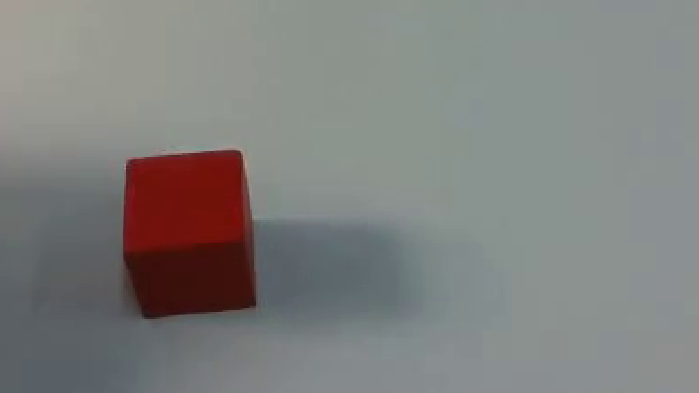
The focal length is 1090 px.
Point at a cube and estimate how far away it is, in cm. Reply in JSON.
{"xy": [188, 237], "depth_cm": 43.2}
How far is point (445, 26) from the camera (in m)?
0.58
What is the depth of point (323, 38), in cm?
57.8
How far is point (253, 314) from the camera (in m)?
0.47
